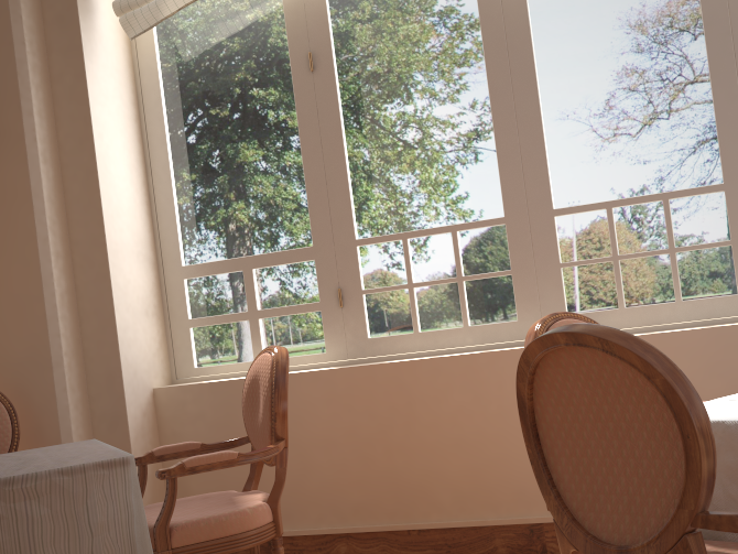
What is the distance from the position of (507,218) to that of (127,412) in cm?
174

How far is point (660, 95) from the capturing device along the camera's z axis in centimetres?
363

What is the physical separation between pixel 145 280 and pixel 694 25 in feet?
8.15

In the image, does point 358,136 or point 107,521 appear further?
point 358,136

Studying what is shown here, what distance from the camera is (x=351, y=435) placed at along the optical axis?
3.92 meters

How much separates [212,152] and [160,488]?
57.6 inches

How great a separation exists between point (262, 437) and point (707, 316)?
1.68 meters

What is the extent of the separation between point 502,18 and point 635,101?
24.5 inches

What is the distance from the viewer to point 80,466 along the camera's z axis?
9.10ft

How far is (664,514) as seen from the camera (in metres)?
1.53

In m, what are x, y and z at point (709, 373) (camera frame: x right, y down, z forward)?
(1.22, 0.35, 3.41)

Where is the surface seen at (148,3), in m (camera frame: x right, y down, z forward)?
(-0.93, -1.15, 4.21)

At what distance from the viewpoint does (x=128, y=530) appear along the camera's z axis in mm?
2809

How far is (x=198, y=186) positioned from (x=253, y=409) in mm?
1301

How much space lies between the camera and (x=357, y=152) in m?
4.07

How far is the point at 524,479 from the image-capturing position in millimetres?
3659

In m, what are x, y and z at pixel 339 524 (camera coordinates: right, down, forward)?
(-0.12, 1.00, 3.94)

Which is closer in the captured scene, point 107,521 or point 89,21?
point 107,521

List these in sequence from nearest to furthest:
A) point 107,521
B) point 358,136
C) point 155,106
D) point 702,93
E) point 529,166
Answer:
point 107,521 → point 702,93 → point 529,166 → point 358,136 → point 155,106

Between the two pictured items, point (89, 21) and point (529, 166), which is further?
point (89, 21)

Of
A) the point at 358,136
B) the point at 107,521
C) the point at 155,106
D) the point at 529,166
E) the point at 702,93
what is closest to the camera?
the point at 107,521

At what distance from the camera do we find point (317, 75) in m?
4.13

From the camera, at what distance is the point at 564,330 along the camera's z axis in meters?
1.57
